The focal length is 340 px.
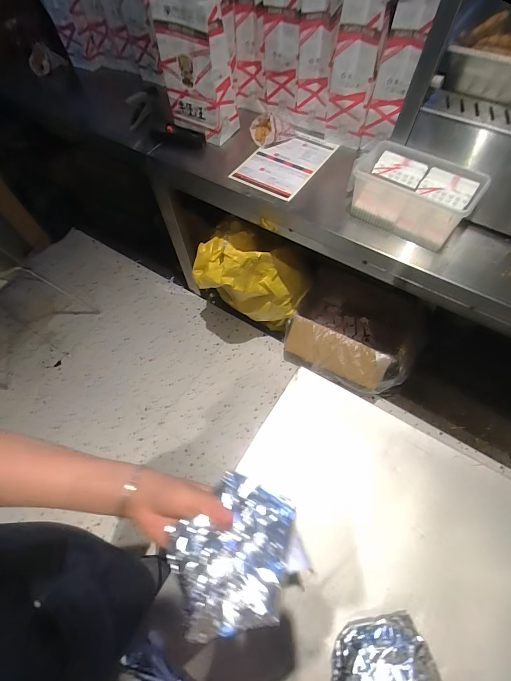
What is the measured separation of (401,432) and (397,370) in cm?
74.6

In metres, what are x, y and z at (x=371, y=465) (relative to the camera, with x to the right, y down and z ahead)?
(0.185, 0.200, 0.537)

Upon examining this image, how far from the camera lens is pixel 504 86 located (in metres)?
0.727

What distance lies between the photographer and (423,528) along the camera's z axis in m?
0.491

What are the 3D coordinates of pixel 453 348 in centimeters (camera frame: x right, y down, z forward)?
(79.1, 3.3, 134.0)

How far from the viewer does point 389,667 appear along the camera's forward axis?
0.367 meters

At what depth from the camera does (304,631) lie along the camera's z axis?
1.451ft

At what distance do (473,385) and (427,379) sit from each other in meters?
0.166

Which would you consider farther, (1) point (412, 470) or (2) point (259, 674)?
(1) point (412, 470)

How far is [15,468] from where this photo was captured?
1.066ft

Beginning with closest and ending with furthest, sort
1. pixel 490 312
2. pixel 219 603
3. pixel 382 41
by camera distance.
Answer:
pixel 219 603
pixel 490 312
pixel 382 41

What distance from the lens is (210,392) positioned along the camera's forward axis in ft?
4.840

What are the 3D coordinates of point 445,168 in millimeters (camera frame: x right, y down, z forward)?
(452, -409, 798)

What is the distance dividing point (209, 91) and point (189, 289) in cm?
94.7

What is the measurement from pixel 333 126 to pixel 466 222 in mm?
502

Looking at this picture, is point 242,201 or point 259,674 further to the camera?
point 242,201

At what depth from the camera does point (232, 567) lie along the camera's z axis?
29.0 centimetres

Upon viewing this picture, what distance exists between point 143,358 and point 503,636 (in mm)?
1456

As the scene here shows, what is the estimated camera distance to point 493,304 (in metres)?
0.762

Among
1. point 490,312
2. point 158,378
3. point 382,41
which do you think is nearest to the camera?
point 490,312

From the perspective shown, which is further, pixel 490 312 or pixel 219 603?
pixel 490 312

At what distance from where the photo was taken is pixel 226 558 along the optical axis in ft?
0.964

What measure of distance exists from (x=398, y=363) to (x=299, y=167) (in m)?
0.747
